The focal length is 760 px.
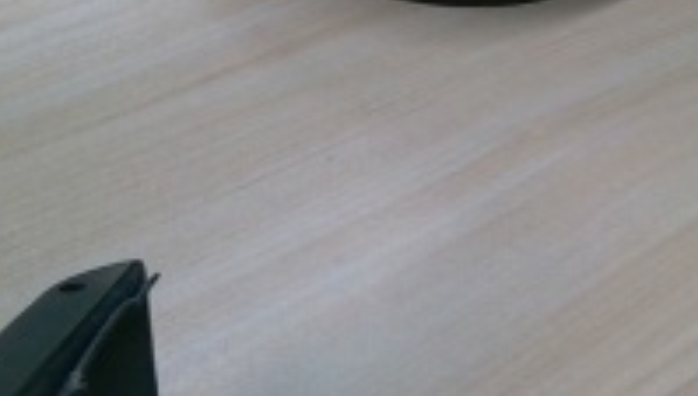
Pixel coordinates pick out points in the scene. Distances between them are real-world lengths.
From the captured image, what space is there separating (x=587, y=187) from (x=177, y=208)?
0.304 feet

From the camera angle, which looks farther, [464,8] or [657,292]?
[464,8]

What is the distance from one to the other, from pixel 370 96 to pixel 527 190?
0.042 m

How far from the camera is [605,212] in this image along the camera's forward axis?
6.84 inches

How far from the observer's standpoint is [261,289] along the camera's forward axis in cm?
14.7

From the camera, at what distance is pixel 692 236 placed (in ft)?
0.575

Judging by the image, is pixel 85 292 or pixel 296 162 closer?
pixel 85 292

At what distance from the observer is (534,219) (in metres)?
0.169

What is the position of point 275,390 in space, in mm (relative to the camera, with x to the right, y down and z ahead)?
(-13, 35, 137)

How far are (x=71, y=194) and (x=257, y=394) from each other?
0.177ft

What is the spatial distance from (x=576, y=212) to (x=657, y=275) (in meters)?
0.023

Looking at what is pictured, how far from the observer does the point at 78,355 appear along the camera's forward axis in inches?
3.01

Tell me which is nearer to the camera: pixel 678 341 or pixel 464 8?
pixel 678 341

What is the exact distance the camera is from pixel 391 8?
7.60 inches

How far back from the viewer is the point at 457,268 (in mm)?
158

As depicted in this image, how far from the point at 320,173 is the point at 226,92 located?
0.092 ft

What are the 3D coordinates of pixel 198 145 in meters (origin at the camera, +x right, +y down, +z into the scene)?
(-0.031, -0.011, 0.161)

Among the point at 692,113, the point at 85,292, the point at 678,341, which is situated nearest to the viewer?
the point at 85,292

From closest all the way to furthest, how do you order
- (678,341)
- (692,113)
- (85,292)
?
(85,292) < (678,341) < (692,113)

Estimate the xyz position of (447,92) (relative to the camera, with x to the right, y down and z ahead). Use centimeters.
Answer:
(2.3, -2.5, 18.3)

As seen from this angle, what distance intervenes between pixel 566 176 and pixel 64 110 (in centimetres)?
11.1

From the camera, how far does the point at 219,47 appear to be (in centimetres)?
17.6

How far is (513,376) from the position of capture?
148 mm
